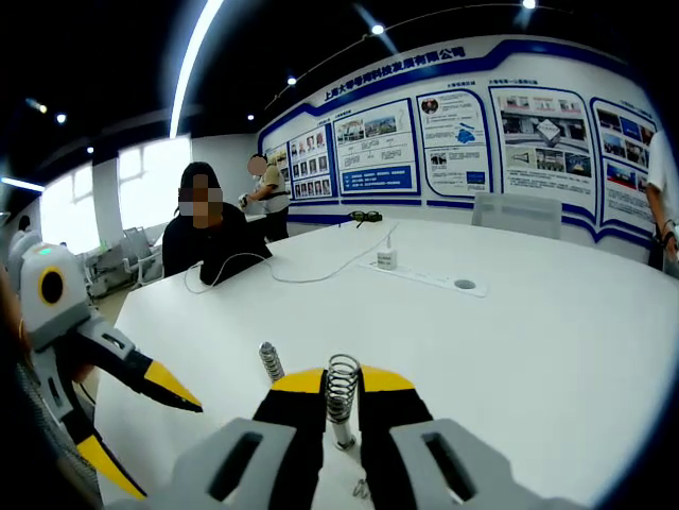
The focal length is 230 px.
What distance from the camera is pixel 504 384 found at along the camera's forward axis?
0.15m

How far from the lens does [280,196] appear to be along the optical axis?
2.31 m

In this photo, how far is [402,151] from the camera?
2.10 metres

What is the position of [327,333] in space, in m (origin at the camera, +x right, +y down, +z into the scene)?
(-0.021, 0.091, 0.280)

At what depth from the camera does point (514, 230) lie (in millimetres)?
721

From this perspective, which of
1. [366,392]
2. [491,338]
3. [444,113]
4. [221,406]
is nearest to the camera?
[366,392]

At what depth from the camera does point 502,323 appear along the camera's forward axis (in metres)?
0.24

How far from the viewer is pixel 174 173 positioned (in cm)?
321.6

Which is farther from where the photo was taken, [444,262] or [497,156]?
[497,156]

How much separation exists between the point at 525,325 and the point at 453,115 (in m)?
2.12

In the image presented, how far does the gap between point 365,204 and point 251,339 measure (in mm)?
2630

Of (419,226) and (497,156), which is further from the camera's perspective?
(497,156)

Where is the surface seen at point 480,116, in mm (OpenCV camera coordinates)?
(1207, -1293, 1377)

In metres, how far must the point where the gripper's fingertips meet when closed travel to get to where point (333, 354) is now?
0.12

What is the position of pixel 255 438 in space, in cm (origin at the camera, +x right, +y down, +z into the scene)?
(-2.6, 5.3, 4.8)

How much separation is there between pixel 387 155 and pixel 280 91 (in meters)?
2.46

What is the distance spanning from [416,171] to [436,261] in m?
1.93

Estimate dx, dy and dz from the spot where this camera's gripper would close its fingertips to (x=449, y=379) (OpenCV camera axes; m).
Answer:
(0.099, 0.052, 0.053)

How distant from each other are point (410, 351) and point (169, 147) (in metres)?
5.08

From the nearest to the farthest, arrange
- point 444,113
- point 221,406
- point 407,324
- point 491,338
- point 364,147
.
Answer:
point 221,406
point 491,338
point 407,324
point 444,113
point 364,147

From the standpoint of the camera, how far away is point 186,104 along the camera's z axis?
93.10 inches

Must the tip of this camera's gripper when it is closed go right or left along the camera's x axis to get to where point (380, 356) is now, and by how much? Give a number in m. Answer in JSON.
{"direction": "right", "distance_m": 0.037}

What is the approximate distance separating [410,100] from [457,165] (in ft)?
2.81

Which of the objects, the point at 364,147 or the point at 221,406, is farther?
the point at 364,147

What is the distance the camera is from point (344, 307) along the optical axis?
33.9cm

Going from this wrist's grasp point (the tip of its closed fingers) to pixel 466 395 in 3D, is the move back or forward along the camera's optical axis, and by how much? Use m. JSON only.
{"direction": "forward", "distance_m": 0.029}

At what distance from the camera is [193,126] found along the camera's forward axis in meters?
3.18
